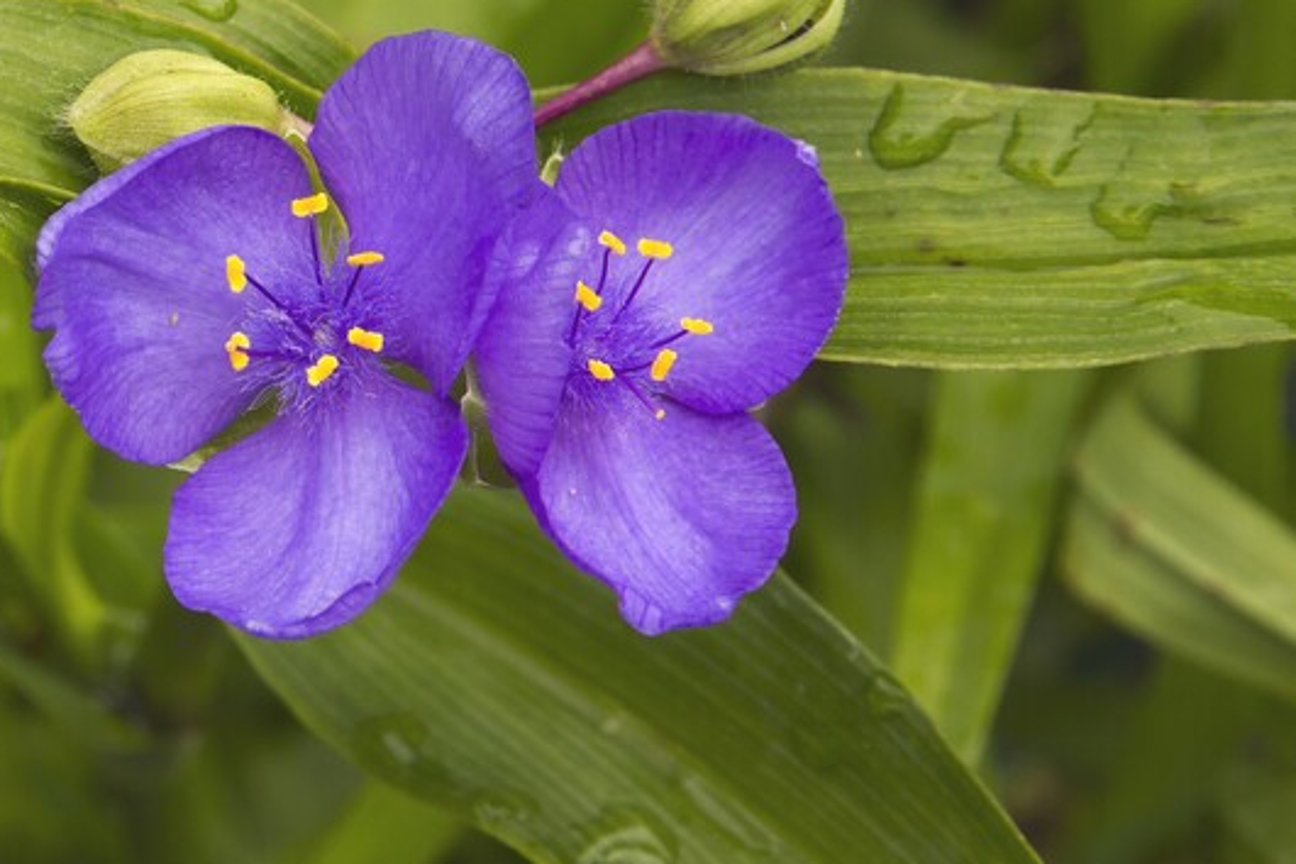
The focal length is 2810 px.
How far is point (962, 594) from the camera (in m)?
0.28
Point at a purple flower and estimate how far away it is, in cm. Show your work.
Location: (298, 325)
Edges: (181, 599), (425, 32)
Size in the image = √((425 − 181)² + (599 − 32)²) = 617 px
True size ≈ 4.5 cm
Depth = focal length × true size ÷ size in the image = 2810 × 4.5 ÷ 617 = 20.5 cm
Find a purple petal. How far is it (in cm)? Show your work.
Location: (428, 181)
Edges: (425, 32), (438, 391)
Size in the image = √((438 − 425)² + (391 − 32)²) = 359 px
True size ≈ 2.6 cm
Depth = focal length × true size ÷ size in the image = 2810 × 2.6 ÷ 359 = 20.4 cm
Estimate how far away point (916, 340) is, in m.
0.22
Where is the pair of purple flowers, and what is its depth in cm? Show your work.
Location: (445, 289)
Edges: (42, 325), (826, 333)
Size in the image = √((826 − 42)² + (333 − 325)²) = 784 px
True size ≈ 5.7 cm
Depth = focal length × true size ÷ size in the image = 2810 × 5.7 ÷ 784 = 20.4 cm
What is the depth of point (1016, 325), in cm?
22.0
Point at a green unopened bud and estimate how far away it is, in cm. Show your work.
Location: (167, 103)
Edges: (69, 118), (272, 89)
Size in the image = √((272 − 69)² + (118 − 89)²) = 205 px
True size ≈ 1.5 cm
Depth = focal length × true size ÷ size in the image = 2810 × 1.5 ÷ 205 = 20.6 cm
